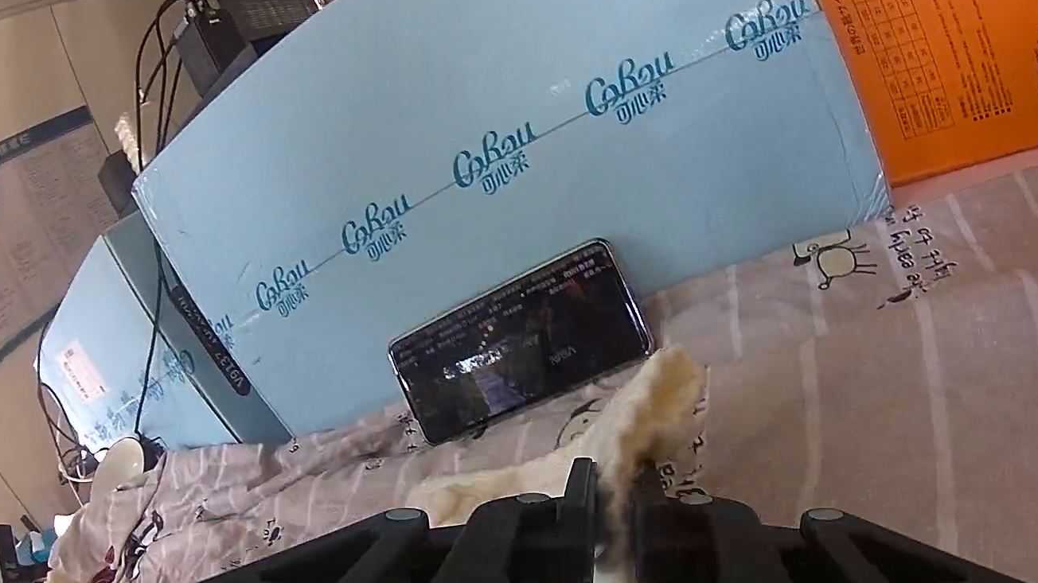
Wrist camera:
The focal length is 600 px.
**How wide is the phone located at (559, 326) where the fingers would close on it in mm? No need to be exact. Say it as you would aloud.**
seventy-four millimetres

